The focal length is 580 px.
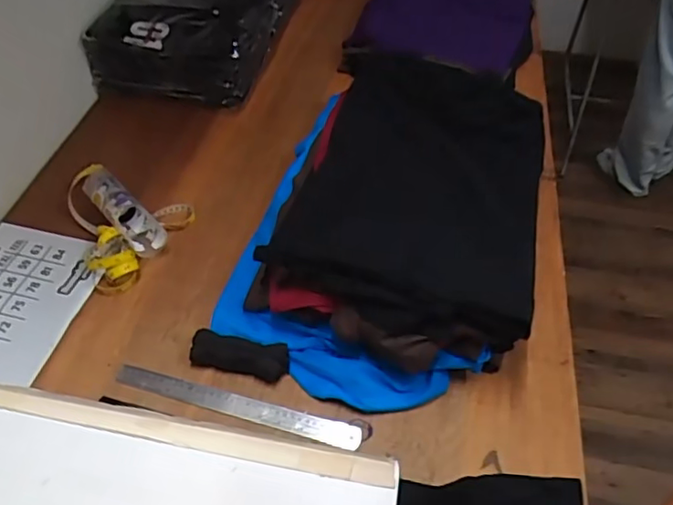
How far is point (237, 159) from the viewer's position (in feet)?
3.471

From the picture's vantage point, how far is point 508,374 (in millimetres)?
789

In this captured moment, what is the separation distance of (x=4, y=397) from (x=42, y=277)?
349mm

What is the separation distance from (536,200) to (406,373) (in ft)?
1.541

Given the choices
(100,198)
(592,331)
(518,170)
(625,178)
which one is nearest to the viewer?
(100,198)

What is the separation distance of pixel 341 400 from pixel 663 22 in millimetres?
1823

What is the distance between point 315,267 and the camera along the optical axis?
0.724 m

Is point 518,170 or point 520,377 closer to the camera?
point 520,377

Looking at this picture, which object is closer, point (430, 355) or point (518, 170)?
point (430, 355)

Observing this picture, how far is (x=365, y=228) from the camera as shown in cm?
100.4

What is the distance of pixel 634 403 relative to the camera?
1636 mm

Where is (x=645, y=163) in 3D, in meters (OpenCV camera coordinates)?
(1.130, -0.328, 2.139)

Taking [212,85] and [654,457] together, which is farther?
[654,457]

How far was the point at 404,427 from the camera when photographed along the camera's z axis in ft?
2.419

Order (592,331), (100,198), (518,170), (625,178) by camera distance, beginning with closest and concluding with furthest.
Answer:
1. (100,198)
2. (518,170)
3. (592,331)
4. (625,178)

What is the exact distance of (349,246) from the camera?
3.183 ft

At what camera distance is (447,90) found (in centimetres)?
101.9

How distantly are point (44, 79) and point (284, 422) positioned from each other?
85.2cm

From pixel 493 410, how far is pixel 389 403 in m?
0.141

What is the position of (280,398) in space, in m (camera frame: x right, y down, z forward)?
(-0.072, 0.190, 0.760)

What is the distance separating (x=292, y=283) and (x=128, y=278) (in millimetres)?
268

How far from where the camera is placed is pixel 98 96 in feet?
3.899

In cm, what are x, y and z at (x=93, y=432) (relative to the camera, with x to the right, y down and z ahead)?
(-22.4, 16.6, 54.0)
